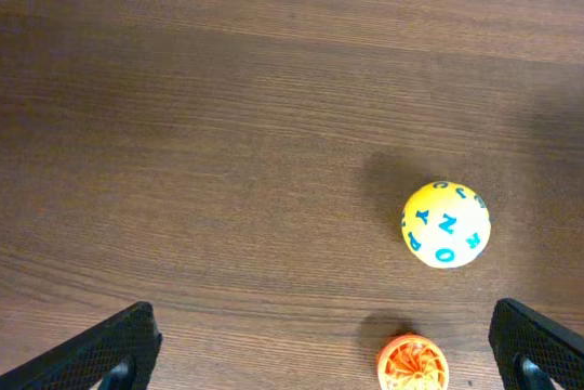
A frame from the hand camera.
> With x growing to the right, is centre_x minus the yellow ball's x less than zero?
yes
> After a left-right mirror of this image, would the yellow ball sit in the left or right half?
left
